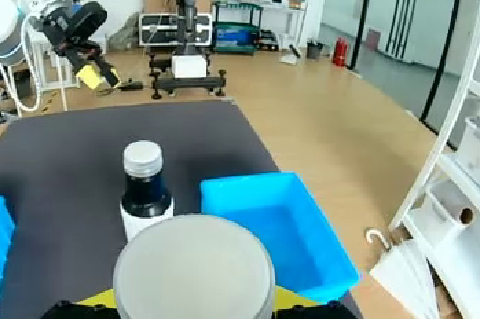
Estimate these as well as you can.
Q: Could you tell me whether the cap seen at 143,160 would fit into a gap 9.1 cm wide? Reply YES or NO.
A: YES
